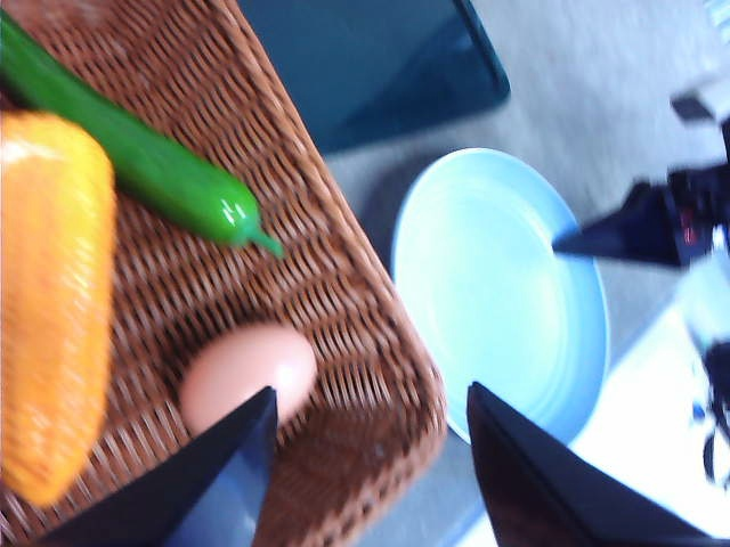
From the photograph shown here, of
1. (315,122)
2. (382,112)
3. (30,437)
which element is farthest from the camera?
(382,112)

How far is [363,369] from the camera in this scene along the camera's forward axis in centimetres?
25.1

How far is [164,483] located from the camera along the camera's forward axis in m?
0.081

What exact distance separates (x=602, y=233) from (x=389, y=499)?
27.2 centimetres

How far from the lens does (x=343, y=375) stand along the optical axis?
0.842 ft

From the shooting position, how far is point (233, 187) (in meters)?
0.232

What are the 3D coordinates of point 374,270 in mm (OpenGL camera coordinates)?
(-2, 1, -238)

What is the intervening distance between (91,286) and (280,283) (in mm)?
89

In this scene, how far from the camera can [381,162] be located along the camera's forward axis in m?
0.345

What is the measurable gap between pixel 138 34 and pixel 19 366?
177 millimetres

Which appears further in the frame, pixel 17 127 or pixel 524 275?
pixel 524 275

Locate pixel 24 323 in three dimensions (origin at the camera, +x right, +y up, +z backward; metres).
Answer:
(-0.114, -0.016, -0.167)

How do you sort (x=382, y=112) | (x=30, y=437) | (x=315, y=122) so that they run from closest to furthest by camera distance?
(x=30, y=437) < (x=315, y=122) < (x=382, y=112)

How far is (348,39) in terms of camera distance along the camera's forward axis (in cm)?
35.9

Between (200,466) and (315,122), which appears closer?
(200,466)

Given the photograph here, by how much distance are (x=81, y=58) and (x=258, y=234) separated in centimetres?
12.4

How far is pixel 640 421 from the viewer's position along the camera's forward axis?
0.410m

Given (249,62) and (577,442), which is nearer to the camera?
(249,62)

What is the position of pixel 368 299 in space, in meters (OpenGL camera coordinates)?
(-0.005, -0.012, -0.241)

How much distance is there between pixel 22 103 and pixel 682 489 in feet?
1.638

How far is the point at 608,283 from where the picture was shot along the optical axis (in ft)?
1.457

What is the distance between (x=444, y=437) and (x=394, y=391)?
0.031m

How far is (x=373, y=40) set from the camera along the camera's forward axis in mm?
372
